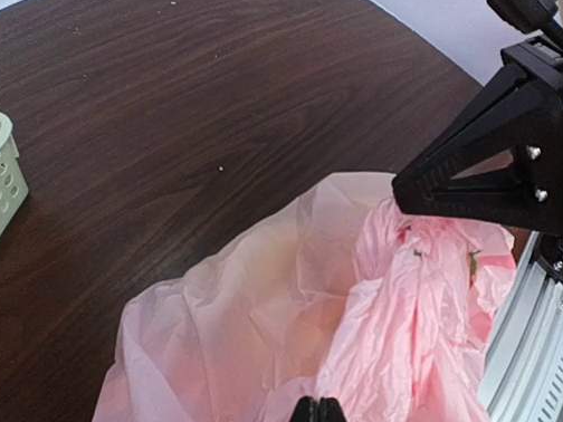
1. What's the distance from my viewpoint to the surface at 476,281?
0.162 meters
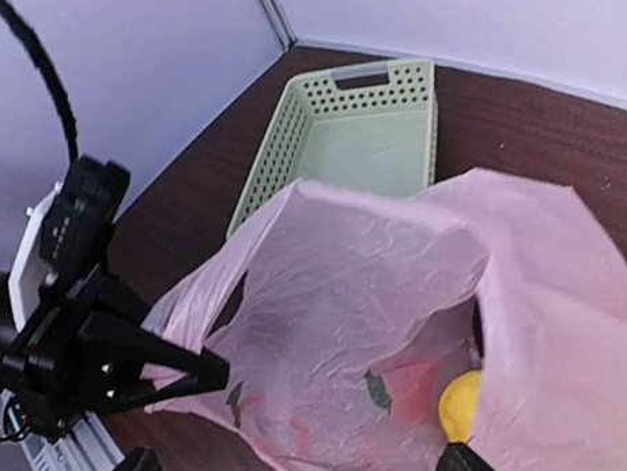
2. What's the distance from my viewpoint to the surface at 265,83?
0.814 meters
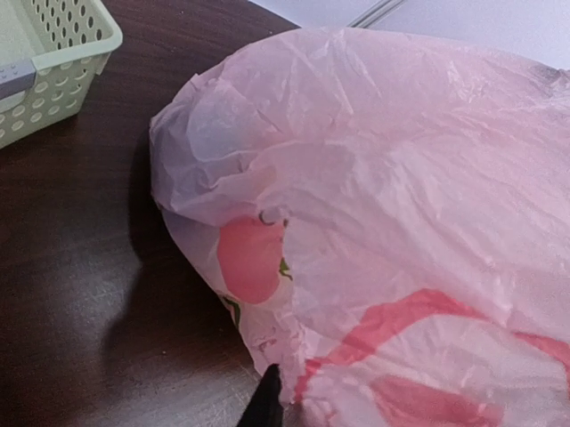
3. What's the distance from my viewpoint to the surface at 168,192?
0.181 meters
